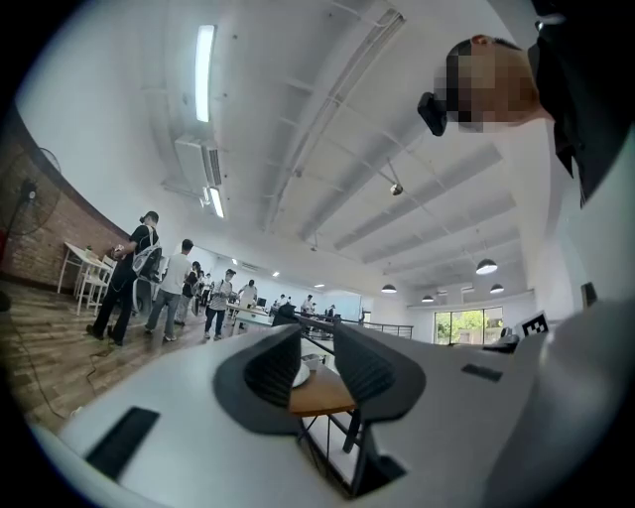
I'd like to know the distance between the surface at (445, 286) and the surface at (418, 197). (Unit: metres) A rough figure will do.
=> 4.0 m
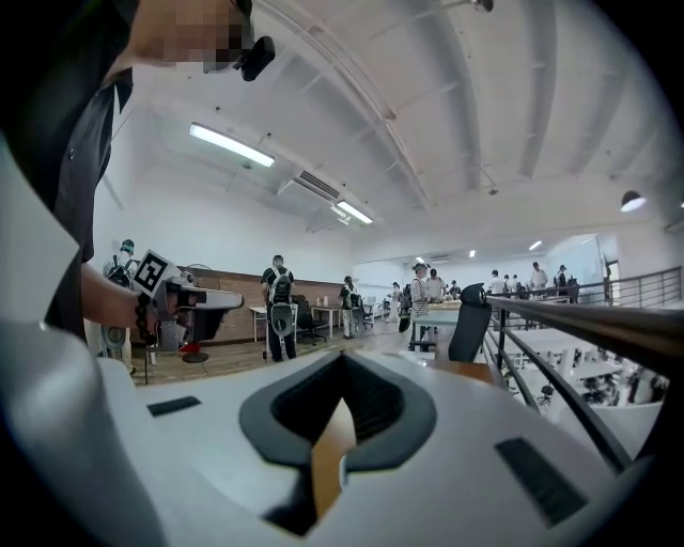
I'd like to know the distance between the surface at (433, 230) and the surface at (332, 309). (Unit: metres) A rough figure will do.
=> 3.2 m
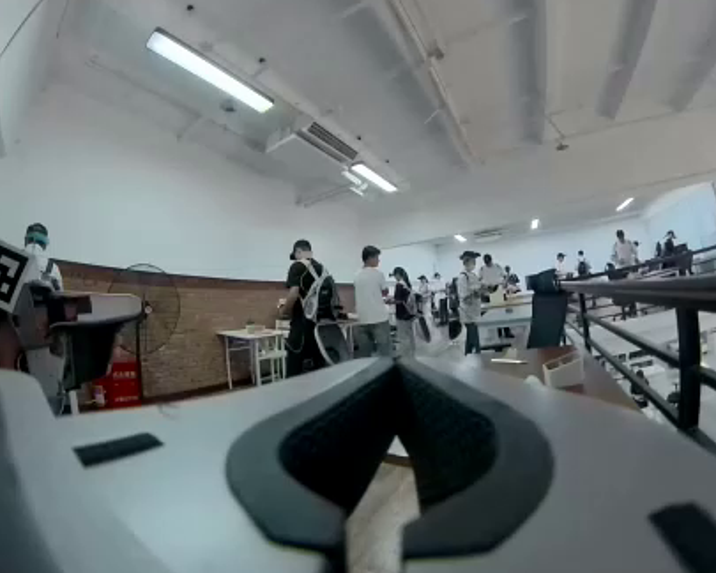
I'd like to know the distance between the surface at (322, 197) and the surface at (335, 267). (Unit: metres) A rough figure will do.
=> 1.4 m
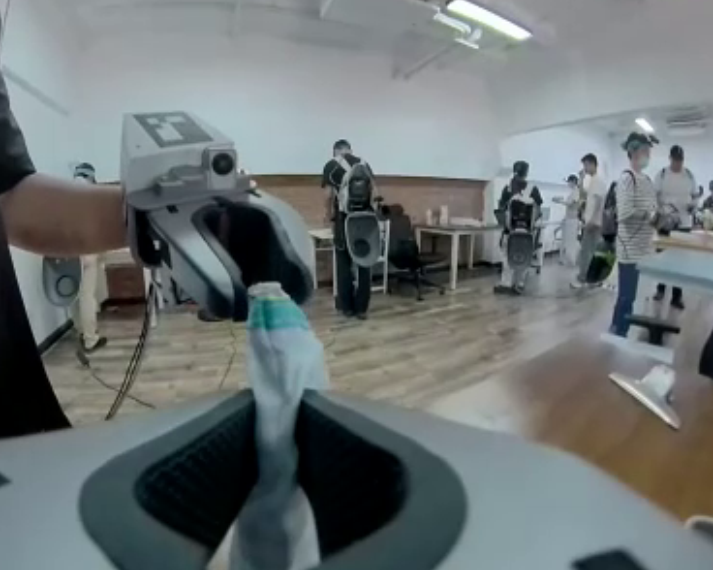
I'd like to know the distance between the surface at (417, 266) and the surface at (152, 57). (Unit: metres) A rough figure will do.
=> 3.7 m
